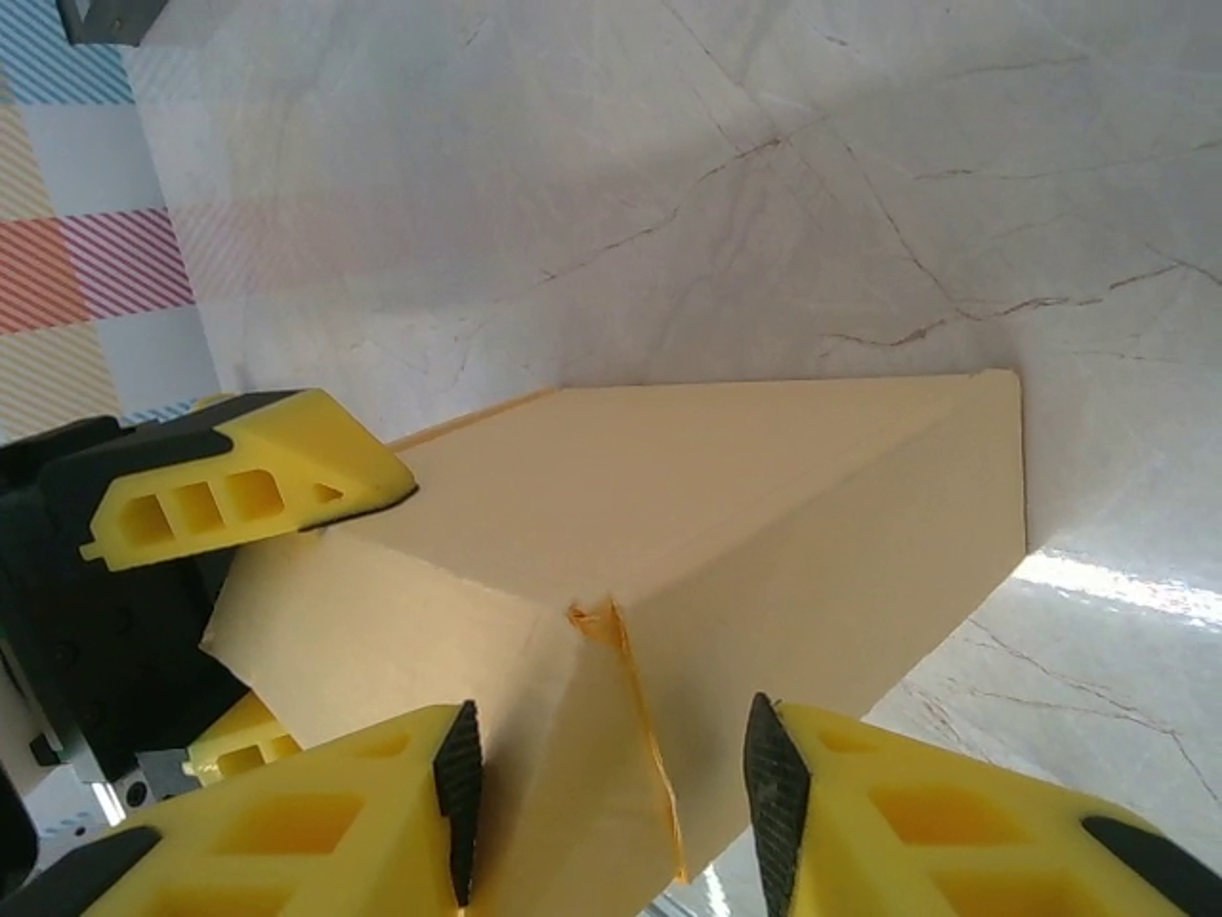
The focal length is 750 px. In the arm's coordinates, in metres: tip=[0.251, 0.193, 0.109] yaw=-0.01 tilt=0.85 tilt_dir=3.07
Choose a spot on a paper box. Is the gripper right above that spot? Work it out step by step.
Paper box: at (613, 562)
Going straight down, the gripper lands at: (614, 744)
Error right in the picture ≈ -0.012 m
Error up in the picture ≈ 0.016 m
Picture right, in the arm's axes = (cos(yaw), sin(yaw)) = (cos(-0.01), sin(-0.01)) = (1.000, -0.010)
Picture up, in the arm's axes = (-sin(yaw), cos(yaw)) = (0.010, 1.000)
Move = error right × picture right + error up × picture up = -0.012 × (1.000, -0.010) + 0.016 × (0.010, 1.000) = (-0.012, 0.016) m
Goal = tip + move = (0.251, 0.193) + (-0.012, 0.016) = (0.239, 0.209) m
Length of the move = √((-0.012)² + 0.016²) = 0.02000 m
Lined up (within 0.02 m)? 0.02000 ≥ 0.02, so no
